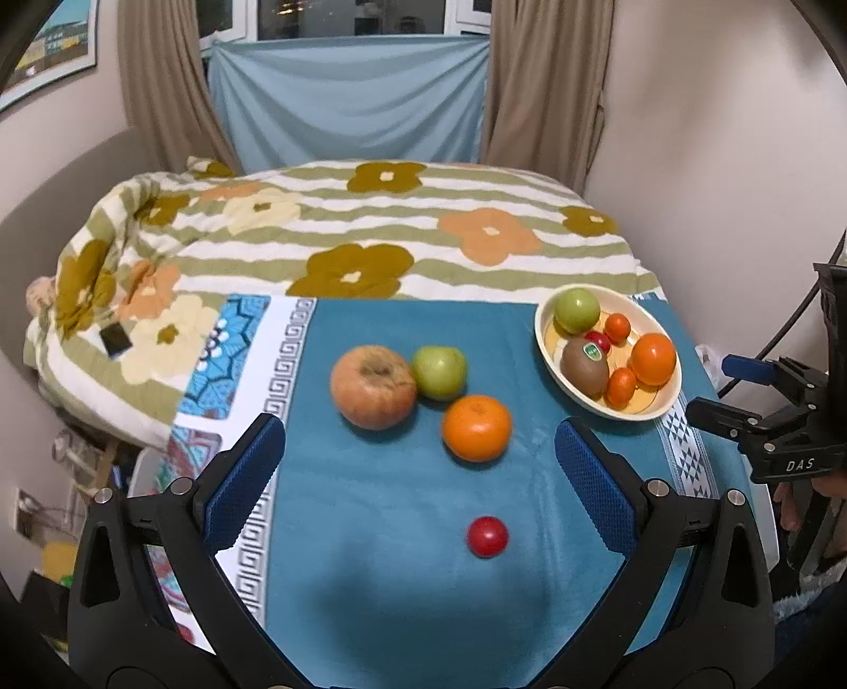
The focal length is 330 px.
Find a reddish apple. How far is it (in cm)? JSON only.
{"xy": [373, 394], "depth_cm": 24.2}
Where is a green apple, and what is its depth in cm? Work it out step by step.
Position in the image: (439, 372)
Edge pixels: (435, 400), (441, 346)
Apparent size = sqrt((441 - 435)^2 + (400 - 346)^2) = 54 px
Real size ≈ 4.8 cm
Distance = focal length * real size / apparent size = 330 * 4.8 / 54 = 29.3 cm
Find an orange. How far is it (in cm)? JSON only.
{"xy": [476, 426], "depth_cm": 24.3}
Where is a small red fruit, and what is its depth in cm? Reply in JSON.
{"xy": [487, 536], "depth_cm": 19.9}
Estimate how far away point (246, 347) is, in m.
0.334
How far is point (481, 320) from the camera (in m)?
0.387
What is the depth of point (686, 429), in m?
0.276
